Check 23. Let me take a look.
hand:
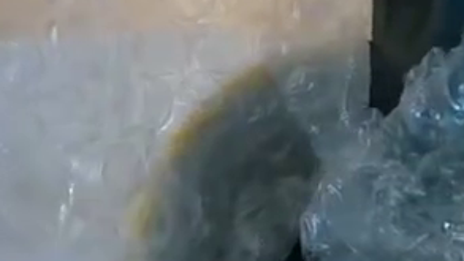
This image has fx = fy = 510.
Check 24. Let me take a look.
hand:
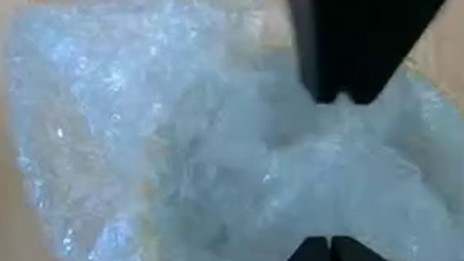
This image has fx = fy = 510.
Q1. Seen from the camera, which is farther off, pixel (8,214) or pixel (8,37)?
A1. pixel (8,37)

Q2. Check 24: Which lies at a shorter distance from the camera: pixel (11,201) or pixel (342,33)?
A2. pixel (342,33)

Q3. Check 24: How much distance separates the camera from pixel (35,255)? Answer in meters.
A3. about 0.214 m

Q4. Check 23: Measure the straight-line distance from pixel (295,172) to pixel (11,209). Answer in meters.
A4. about 0.101 m

